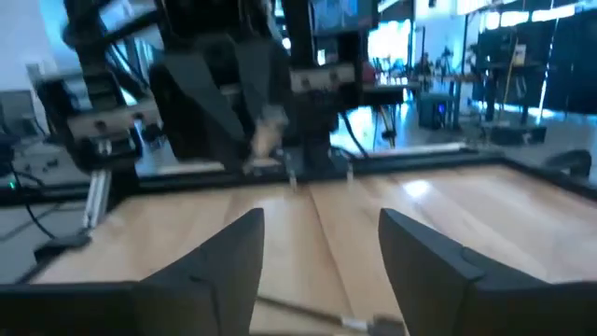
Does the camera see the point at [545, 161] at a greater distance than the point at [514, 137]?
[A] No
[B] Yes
[A]
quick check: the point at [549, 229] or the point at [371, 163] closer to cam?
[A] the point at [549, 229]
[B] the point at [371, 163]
[A]
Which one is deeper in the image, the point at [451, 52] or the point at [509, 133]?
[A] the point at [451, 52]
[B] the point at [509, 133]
[A]
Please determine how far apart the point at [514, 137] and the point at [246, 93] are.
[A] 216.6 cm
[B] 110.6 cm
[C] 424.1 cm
[C]
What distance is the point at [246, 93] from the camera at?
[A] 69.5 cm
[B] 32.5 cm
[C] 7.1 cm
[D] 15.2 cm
[D]
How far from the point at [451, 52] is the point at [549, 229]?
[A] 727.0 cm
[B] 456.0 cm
[B]
